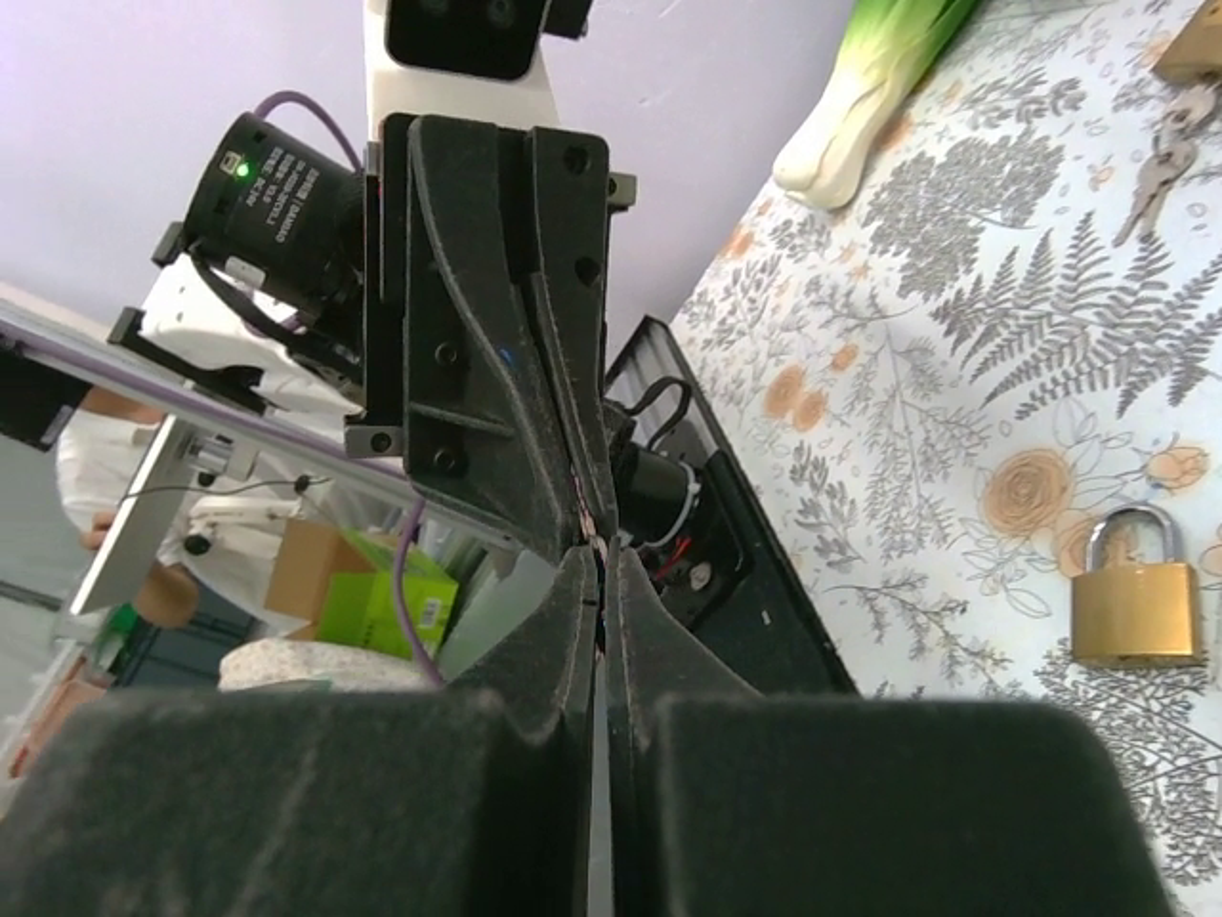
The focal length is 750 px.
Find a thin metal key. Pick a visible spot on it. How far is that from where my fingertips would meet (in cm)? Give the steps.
Where the fingertips would meet: at (604, 563), depth ≈ 14.9 cm
Thin metal key: at (1169, 163), depth ≈ 31.3 cm
Forward = object depth - fingertip depth = 31.3 - 14.9 = 16.4 cm
Right of the fingertips ≈ 23.7 cm
Down from the fingertips ≈ -14.7 cm
Distance = √(forward² + right² + down²) = √(16.4² + 23.7² + (-14.7)²) = 32.4 cm
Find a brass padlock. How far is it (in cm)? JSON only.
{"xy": [1138, 610], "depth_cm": 23.9}
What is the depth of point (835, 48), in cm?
67.5
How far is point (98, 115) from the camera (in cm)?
62.7
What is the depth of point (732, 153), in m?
0.716
